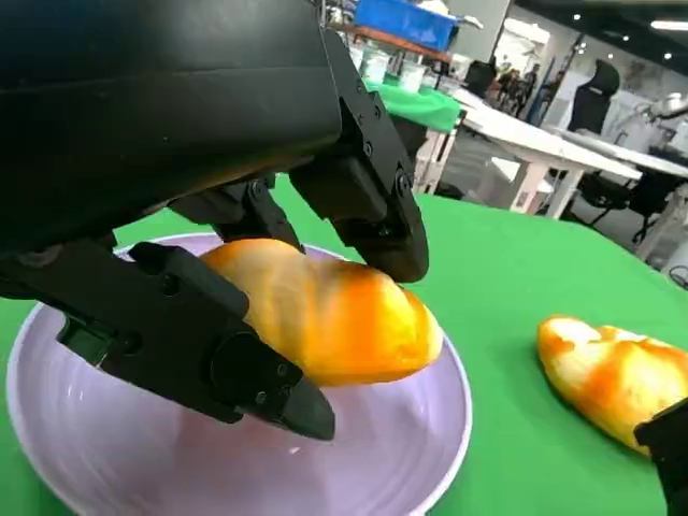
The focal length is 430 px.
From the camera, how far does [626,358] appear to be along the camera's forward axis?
23.7cm

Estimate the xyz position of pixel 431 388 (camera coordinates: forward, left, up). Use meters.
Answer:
(0.219, -0.042, -0.067)

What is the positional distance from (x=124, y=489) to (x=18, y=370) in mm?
56

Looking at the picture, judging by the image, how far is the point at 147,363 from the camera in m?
0.082

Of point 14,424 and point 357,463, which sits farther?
point 357,463

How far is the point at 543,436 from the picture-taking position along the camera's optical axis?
226 mm

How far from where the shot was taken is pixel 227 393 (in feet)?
0.304

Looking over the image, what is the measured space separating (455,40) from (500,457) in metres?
1.301

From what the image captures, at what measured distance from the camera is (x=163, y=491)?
5.81 inches

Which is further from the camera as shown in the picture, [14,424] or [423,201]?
[423,201]

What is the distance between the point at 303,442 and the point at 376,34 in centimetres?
98.1

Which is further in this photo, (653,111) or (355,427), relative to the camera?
(653,111)

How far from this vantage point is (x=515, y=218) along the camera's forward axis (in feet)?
1.912

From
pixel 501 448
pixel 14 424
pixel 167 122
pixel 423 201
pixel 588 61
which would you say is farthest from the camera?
pixel 588 61

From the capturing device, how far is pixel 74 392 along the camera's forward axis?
0.164 metres

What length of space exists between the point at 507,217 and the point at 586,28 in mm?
5106

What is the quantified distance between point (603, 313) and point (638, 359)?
0.541 feet

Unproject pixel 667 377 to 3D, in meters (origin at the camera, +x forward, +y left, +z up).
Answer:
(0.229, -0.174, -0.065)

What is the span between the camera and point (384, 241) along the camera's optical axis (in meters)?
0.140

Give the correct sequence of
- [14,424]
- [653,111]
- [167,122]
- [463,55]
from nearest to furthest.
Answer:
1. [167,122]
2. [14,424]
3. [463,55]
4. [653,111]

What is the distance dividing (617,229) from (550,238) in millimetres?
2966

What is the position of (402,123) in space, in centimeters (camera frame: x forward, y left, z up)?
(98.1, -12.2, 31.8)

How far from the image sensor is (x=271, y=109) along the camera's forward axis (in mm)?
73
